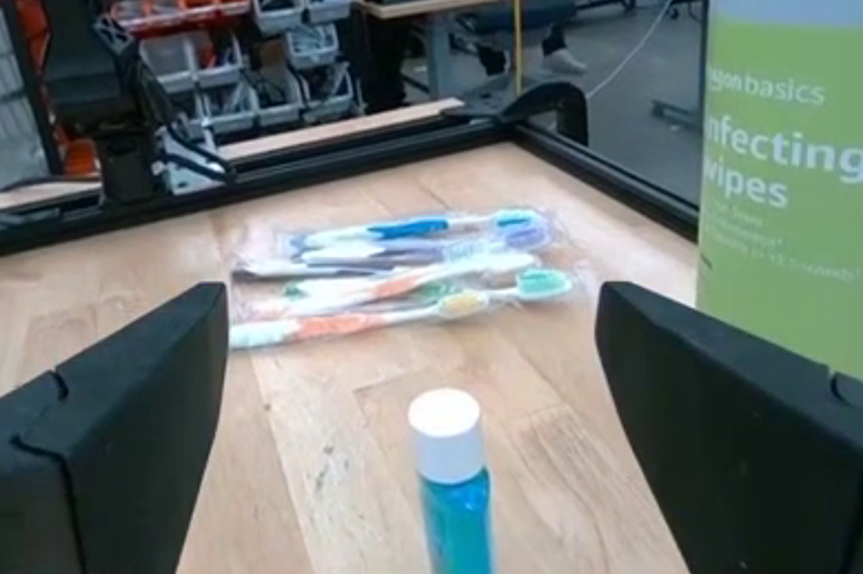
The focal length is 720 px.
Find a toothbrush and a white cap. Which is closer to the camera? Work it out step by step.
Toothbrush: pixel (544, 284), depth: about 43.9 cm
White cap: pixel (444, 413), depth: about 22.6 cm
Depths: 22.6 < 43.9
Closer to the camera: white cap
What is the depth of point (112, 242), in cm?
62.0
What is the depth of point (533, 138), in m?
0.69
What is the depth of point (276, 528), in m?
0.31
